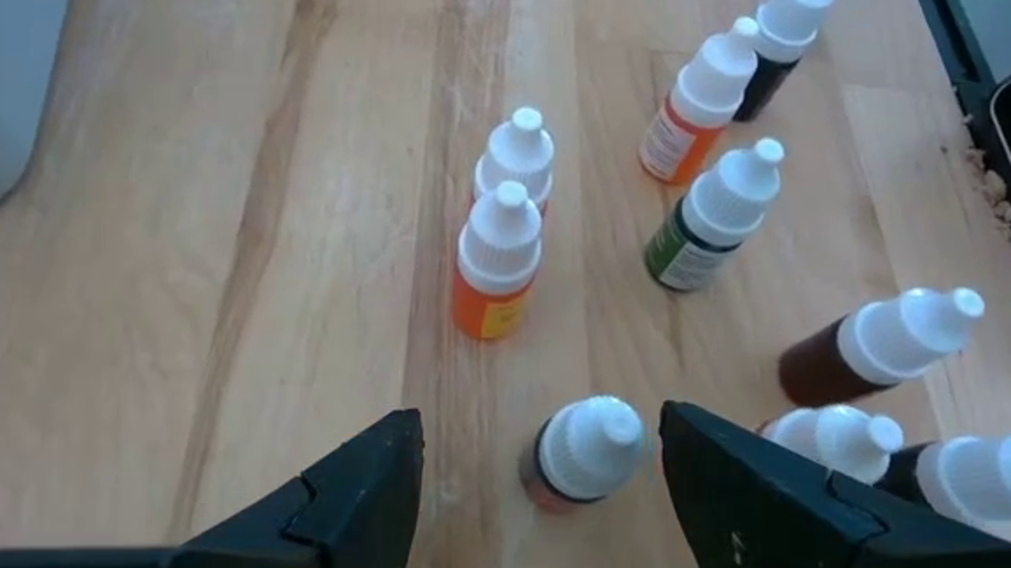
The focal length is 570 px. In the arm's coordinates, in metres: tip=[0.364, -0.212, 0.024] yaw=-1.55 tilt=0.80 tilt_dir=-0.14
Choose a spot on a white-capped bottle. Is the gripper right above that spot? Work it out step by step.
White-capped bottle: at (581, 450)
Going straight down, the gripper lands at: (537, 419)
Error right in the picture ≈ 0.006 m
Error up in the picture ≈ -0.008 m
Picture right, in the arm's axes = (cos(yaw), sin(yaw)) = (cos(-1.55), sin(-1.55)) = (0.021, -1.000)
Picture up, in the arm's axes = (-sin(yaw), cos(yaw)) = (1.000, 0.021)
Move = error right × picture right + error up × picture up = 0.006 × (0.021, -1.000) + (-0.008) × (1.000, 0.021) = (-0.008, -0.006) m
Target = tip + move = (0.364, -0.212) + (-0.008, -0.006) = (0.356, -0.218) m
Length of the move = √((-0.008)² + (-0.006)²) = 0.010 m
Lined up (within 0.02 m)? 0.010 < 0.02, so yes
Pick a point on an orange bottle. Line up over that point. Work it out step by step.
Orange bottle: at (495, 263)
Going straight down, the gripper lands at: (537, 419)
Error right in the picture ≈ -0.008 m
Error up in the picture ≈ 0.031 m
Picture right, in the arm's axes = (cos(yaw), sin(yaw)) = (cos(-1.55), sin(-1.55)) = (0.021, -1.000)
Picture up, in the arm's axes = (-sin(yaw), cos(yaw)) = (1.000, 0.021)
Move = error right × picture right + error up × picture up = -0.008 × (0.021, -1.000) + 0.031 × (1.000, 0.021) = (0.031, 0.009) m
Target = tip + move = (0.364, -0.212) + (0.031, 0.009) = (0.395, -0.203) m
Length of the move = √(0.031² + 0.009²) = 0.032 m
Lined up before moving (within 0.02 m)? 0.032 ≥ 0.02, so no
